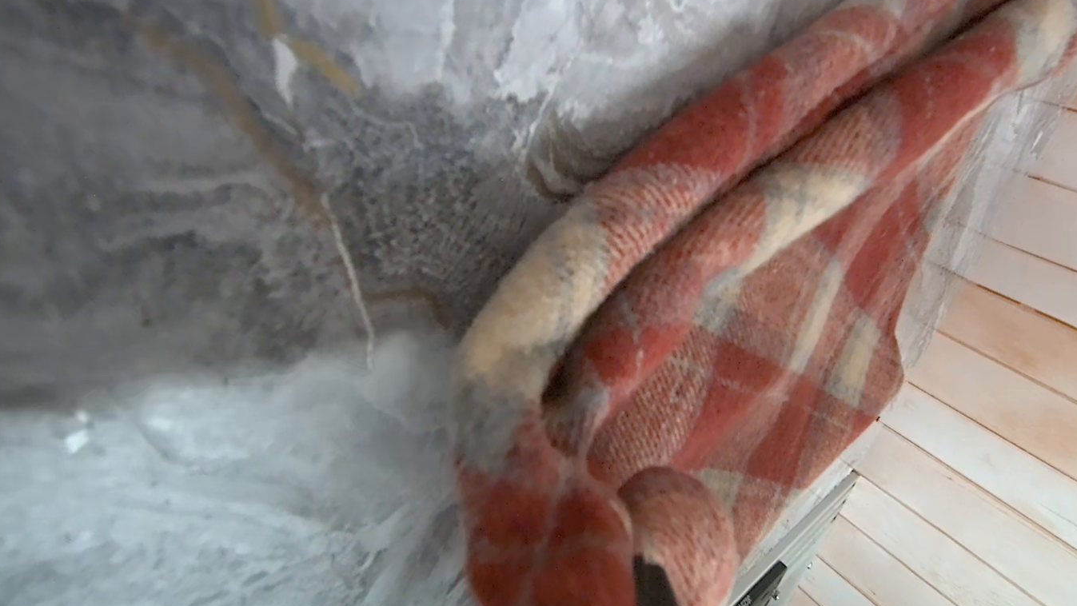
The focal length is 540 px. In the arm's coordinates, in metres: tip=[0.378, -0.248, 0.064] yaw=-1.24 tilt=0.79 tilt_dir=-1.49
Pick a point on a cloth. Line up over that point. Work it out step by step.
Cloth: pixel (739, 370)
Going straight down, the gripper lands at: (459, 427)
Error right in the image ≈ 0.084 m
Error up in the image ≈ -0.024 m (measured parallel to the ground, though from here the point appears above the landing spot)
Image right, in the arm's axes = (cos(yaw), sin(yaw)) = (cos(-1.24), sin(-1.24)) = (0.325, -0.946)
Image up, in the arm's axes = (-sin(yaw), cos(yaw)) = (0.946, 0.325)
Move = error right × image right + error up × image up = 0.084 × (0.325, -0.946) + (-0.024) × (0.946, 0.325) = (0.005, -0.087) m
New position = tip + move = (0.378, -0.248) + (0.005, -0.087) = (0.383, -0.335) m
Distance to move = √(0.005² + (-0.087)²) = 0.087 m
Already lined up (within 0.02 m)? 0.087 ≥ 0.02, so no
